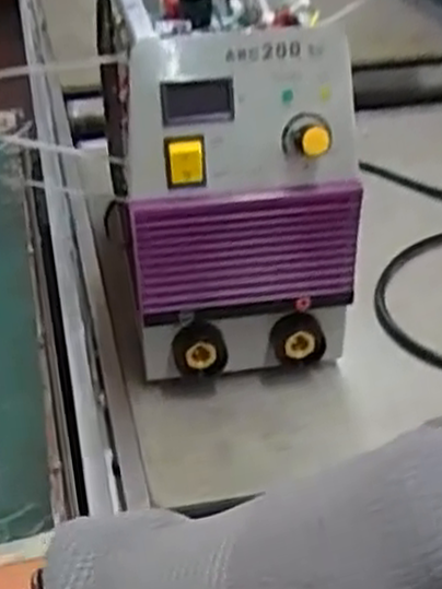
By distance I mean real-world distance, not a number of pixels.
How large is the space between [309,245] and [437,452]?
42.3 centimetres

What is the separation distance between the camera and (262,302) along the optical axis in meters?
0.59

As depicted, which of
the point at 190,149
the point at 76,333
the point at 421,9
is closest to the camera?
the point at 190,149

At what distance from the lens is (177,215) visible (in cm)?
54.9

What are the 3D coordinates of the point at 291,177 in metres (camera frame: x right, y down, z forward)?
(0.044, -0.072, 0.557)

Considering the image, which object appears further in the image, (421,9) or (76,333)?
(421,9)

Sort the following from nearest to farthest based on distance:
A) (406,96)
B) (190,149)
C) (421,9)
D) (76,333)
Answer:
(190,149) < (76,333) < (406,96) < (421,9)

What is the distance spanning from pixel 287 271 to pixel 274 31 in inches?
5.81

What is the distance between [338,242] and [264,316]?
7.3 cm

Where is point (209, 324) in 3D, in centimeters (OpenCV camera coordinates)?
(-0.8, 2.1, 59.2)

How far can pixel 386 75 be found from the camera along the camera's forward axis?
1.20 meters

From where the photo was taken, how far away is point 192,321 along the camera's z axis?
59.0cm

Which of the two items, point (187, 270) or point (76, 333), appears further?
point (76, 333)

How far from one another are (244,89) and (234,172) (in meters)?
0.05

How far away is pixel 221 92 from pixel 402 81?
0.73 metres

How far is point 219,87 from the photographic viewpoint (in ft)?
1.73

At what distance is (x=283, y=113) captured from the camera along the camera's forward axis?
1.795ft

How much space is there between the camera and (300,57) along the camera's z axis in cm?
53.7

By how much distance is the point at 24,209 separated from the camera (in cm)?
81.8

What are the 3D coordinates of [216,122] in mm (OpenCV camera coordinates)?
(-3, -103, 539)

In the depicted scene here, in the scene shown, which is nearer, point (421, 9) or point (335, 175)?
point (335, 175)

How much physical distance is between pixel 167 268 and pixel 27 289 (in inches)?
7.22

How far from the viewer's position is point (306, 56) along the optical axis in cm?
53.8
